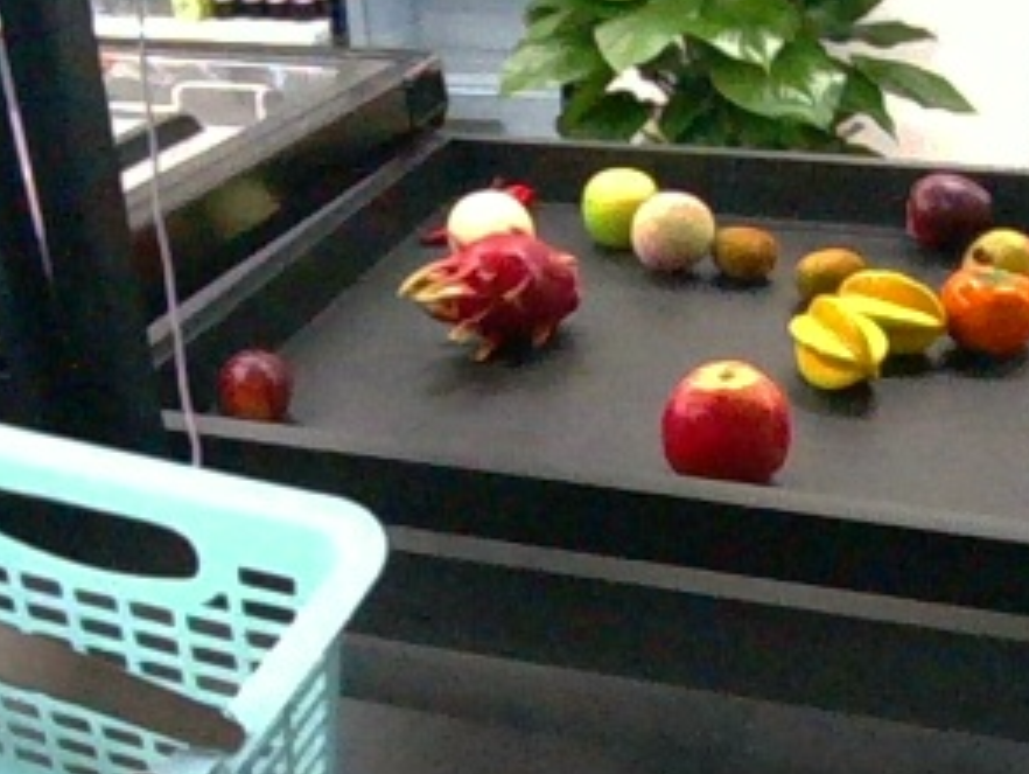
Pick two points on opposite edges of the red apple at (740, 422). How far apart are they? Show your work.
Actual span ~ 8.9 cm
Edge pixels: (663, 422), (789, 422)
Span in the image = 789 - 663 = 126 px
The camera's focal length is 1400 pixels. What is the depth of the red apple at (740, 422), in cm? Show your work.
Distance from the camera = focal length * actual span / span in the image = 1400 * 8.9 / 126 = 98.9 cm
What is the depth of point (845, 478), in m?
1.00
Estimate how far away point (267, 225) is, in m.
1.30
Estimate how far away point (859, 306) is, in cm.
114.7
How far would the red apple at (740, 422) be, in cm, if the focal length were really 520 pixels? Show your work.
Distance from the camera = focal length * actual span / span in the image = 520 * 8.9 / 126 = 36.7 cm
